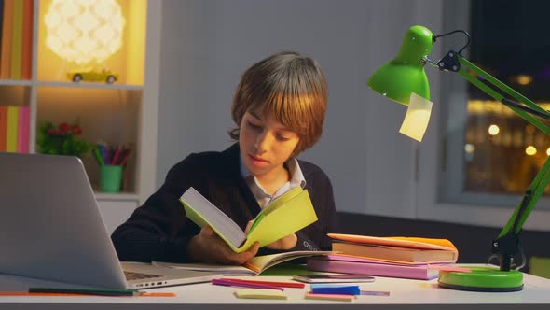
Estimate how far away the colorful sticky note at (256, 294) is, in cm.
254.9
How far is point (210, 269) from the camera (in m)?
2.88
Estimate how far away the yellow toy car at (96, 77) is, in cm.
455.9
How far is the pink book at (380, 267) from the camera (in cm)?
293.7
